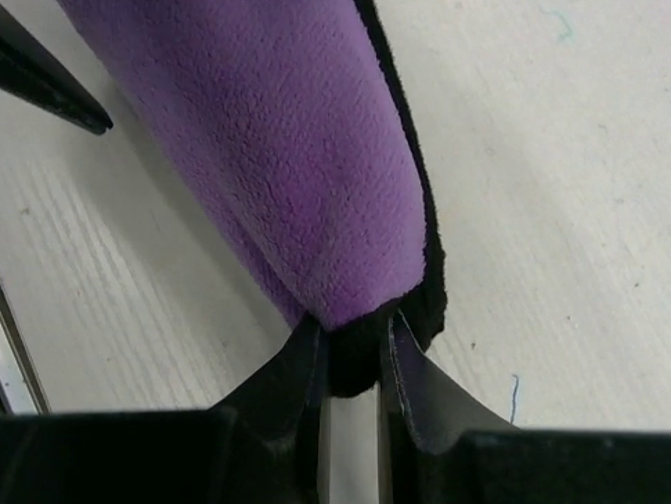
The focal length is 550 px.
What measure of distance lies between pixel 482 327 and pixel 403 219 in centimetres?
7.5

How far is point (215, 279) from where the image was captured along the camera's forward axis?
0.608ft

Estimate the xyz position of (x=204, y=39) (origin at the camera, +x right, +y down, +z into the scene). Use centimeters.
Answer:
(-3.2, -5.2, 13.4)

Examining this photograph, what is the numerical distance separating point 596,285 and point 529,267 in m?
0.026

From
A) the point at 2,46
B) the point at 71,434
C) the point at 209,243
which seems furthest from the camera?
the point at 209,243

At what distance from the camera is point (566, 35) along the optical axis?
21.3cm

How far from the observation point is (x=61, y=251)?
0.605 feet

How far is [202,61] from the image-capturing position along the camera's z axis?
13.4 centimetres

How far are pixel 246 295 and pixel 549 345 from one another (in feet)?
0.349

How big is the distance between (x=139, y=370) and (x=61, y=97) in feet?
0.297

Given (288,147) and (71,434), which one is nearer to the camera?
(71,434)

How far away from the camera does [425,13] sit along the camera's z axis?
21.1 centimetres

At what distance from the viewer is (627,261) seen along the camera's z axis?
19.5 centimetres

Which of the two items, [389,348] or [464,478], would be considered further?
[389,348]

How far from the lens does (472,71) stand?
0.207 meters

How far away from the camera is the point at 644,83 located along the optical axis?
211mm

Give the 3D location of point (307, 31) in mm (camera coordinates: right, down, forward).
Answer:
(-7, -55, 135)

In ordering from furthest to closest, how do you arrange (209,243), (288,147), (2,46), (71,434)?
(209,243) > (288,147) > (2,46) > (71,434)

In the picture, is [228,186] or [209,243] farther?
[209,243]

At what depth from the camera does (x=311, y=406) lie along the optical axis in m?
0.083

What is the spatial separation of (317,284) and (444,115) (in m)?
0.108

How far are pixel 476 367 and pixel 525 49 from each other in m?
0.125

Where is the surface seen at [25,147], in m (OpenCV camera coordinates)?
(-0.107, -0.036, 0.191)
